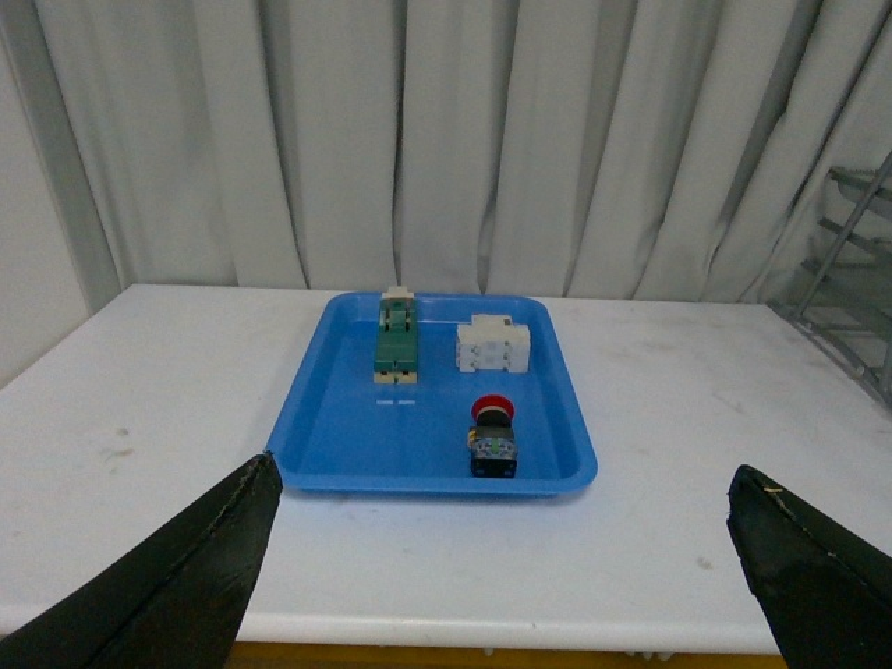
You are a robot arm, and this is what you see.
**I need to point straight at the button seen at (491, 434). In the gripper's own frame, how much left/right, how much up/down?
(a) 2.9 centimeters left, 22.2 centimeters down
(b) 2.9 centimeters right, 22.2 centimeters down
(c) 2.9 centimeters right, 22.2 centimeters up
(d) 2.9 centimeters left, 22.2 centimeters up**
b

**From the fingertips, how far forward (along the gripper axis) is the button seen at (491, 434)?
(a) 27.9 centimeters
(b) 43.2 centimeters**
a

